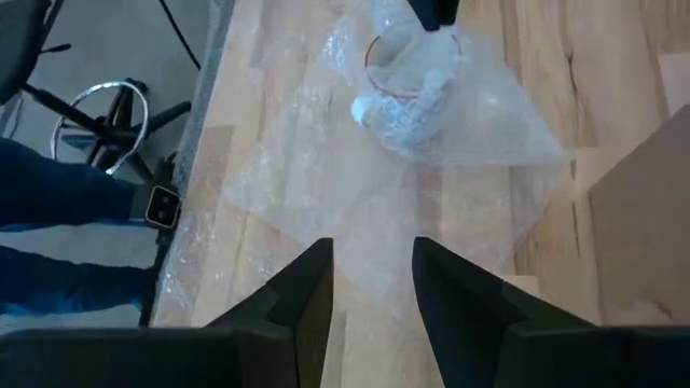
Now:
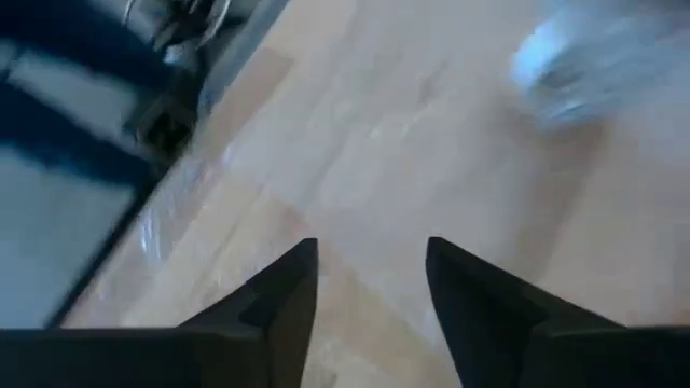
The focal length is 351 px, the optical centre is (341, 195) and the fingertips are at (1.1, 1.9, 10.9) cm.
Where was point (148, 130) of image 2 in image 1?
[149, 211]
